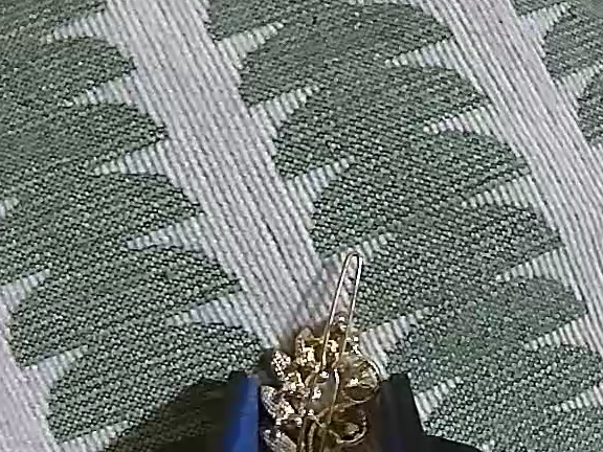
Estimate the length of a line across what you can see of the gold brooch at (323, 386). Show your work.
Real span ~ 1.8 cm
Opposite edges: (271, 373), (371, 398)
Span in pixels = sqrt((371 - 271)**2 + (398 - 373)**2) = 103 px
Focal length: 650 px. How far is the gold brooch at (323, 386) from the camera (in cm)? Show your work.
Depth = focal length * real span / span in pixels = 650 * 1.8 / 103 = 11.4 cm
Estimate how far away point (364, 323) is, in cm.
10.8
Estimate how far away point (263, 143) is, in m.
0.11
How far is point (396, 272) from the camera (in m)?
0.11
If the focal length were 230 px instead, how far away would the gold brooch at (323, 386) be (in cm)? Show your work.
Depth = focal length * real span / span in pixels = 230 * 1.8 / 103 = 4.0 cm
